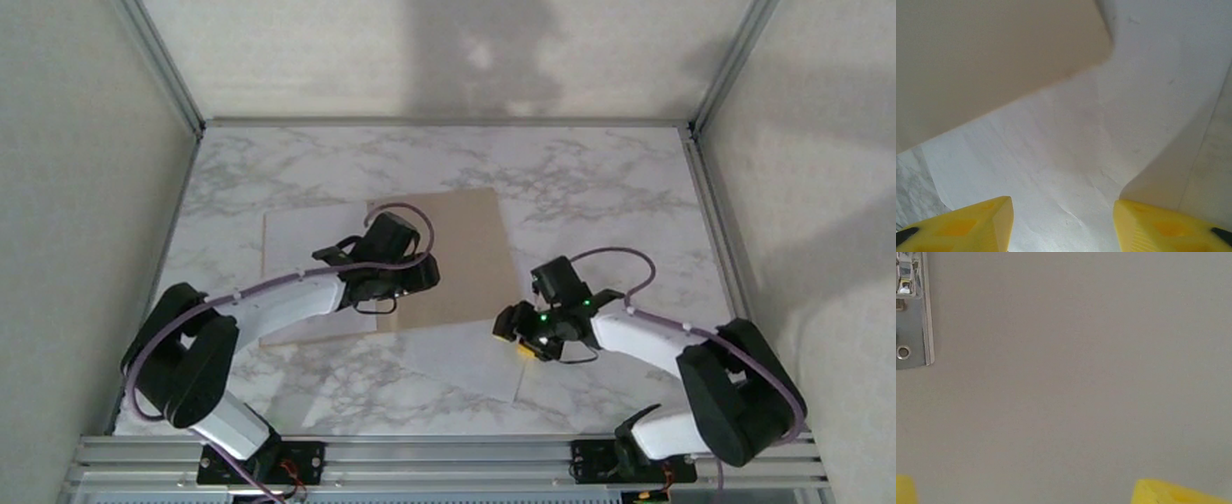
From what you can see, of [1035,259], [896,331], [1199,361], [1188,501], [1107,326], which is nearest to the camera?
[1188,501]

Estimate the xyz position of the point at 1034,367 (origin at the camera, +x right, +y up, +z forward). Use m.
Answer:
(-0.014, 0.005, 0.162)

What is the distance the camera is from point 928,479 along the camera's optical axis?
0.140 meters

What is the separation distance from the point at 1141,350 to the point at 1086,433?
55mm

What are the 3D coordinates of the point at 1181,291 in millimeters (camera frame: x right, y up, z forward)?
(65, 49, 207)

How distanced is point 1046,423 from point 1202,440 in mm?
110

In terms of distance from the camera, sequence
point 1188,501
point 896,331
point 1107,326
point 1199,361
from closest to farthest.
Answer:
1. point 1188,501
2. point 896,331
3. point 1107,326
4. point 1199,361

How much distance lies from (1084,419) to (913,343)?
0.295 feet

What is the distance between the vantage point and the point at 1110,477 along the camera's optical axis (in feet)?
0.622

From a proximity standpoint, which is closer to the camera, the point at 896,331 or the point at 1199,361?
the point at 896,331

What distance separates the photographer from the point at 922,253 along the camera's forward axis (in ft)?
0.436

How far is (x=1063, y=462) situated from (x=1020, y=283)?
0.289 ft

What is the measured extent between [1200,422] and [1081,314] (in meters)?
0.106

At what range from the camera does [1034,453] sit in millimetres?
165

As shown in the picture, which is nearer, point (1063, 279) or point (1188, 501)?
point (1188, 501)

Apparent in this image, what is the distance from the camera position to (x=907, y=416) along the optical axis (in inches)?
5.26

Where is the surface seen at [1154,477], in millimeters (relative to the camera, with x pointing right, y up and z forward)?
(51, -57, 207)

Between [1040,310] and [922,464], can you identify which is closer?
[922,464]

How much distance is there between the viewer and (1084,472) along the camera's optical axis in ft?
0.592

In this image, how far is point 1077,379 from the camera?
0.574 feet

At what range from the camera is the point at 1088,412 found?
17.9cm

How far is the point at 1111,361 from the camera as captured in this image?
185 mm

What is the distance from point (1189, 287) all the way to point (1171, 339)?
32mm
